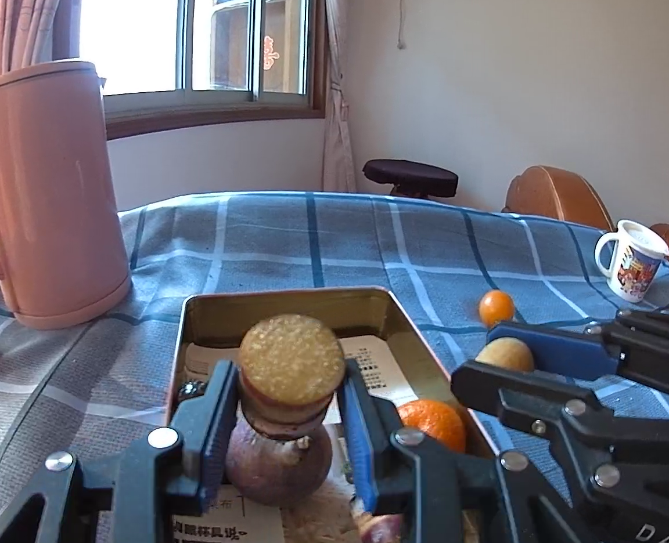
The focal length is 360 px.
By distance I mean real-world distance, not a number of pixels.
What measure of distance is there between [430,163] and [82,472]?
103.73 inches

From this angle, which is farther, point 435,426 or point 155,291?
point 155,291

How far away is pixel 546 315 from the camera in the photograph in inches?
13.53

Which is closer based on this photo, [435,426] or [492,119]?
[435,426]

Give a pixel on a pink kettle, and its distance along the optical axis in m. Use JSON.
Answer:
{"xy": [35, 196], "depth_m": 0.206}

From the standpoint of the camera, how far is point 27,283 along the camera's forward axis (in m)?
0.22

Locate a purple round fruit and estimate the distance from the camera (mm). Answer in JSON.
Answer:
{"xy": [279, 470], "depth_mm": 130}

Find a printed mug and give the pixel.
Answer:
(631,261)

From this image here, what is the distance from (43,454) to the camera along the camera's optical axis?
0.426ft

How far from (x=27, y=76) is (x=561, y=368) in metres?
0.37

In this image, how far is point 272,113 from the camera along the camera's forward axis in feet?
5.70

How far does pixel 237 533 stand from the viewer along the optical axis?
129 mm

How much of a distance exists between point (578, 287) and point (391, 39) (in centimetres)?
243.4

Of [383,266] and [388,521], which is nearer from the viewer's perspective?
[388,521]

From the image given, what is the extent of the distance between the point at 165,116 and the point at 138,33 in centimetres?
37.2

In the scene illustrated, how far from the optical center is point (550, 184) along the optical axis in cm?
129.3

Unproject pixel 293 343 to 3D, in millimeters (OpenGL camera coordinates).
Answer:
(-13, -23, -110)

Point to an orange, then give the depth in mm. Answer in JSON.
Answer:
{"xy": [433, 419], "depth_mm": 162}

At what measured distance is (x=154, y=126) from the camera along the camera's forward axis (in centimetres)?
107.5

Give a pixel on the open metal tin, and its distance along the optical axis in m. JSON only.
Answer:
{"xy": [286, 297], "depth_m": 0.254}

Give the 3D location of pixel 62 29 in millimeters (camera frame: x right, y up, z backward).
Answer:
(-737, 712, -604)

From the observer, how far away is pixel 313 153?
228.8 centimetres
